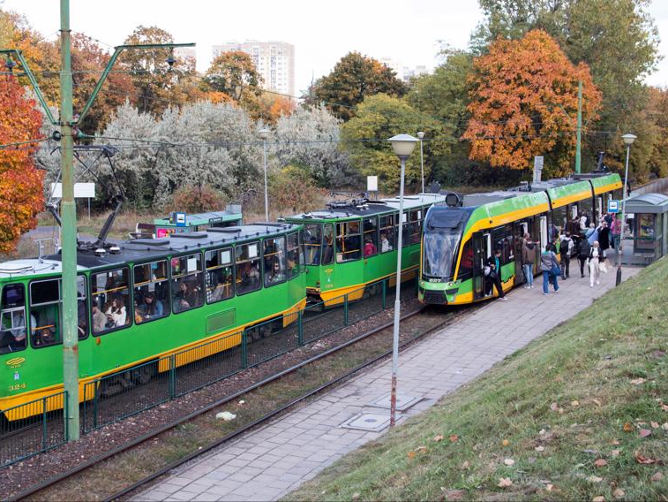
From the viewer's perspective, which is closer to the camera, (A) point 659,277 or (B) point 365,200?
(A) point 659,277

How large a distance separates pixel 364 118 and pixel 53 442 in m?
43.7

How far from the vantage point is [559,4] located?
55.1 m

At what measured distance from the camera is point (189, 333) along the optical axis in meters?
16.5

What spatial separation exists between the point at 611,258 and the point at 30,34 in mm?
51411

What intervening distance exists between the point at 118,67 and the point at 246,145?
13865 millimetres

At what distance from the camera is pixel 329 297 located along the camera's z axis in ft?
76.1

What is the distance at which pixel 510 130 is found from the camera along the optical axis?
47123mm

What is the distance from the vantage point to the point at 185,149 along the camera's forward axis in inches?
1848

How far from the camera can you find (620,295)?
1932 centimetres

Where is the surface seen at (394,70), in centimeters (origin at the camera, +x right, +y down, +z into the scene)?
(542, -1634, 6991)

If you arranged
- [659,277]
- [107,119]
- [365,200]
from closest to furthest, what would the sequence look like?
[659,277] < [365,200] < [107,119]

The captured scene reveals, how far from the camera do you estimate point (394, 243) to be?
26246mm

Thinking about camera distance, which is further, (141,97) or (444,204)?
(141,97)

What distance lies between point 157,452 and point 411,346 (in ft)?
28.2

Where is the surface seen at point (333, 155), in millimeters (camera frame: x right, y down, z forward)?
(-72, -7024, 56547)

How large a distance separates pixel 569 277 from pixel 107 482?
21014mm

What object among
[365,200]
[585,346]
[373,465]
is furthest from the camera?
[365,200]

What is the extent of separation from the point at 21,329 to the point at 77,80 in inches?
1810

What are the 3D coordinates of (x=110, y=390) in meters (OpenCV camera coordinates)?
(-4.19, 2.61, 14.35)

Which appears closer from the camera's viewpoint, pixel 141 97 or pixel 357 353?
pixel 357 353

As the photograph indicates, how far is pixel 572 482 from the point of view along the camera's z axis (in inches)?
306

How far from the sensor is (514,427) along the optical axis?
31.9 feet
